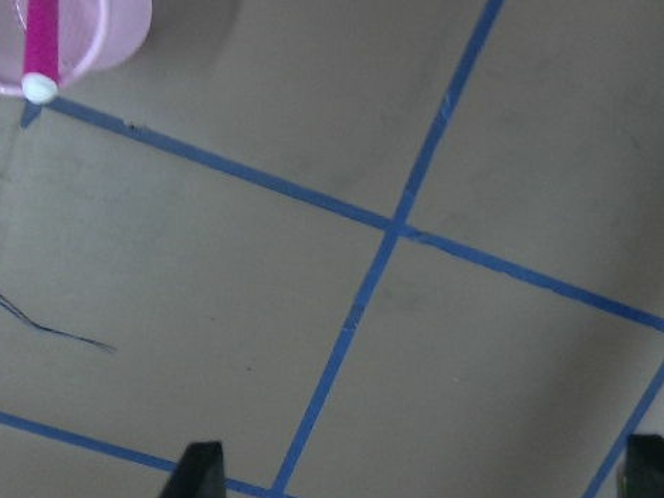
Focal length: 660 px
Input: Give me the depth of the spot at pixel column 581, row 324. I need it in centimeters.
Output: 48.2 cm
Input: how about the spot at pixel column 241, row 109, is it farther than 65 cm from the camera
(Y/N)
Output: N
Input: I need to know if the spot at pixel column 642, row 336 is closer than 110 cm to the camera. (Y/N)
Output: Y
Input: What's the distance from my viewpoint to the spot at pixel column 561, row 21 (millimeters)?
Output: 407 mm
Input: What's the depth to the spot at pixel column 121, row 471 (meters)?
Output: 0.521 m
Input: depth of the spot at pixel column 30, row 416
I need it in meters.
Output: 0.504 m
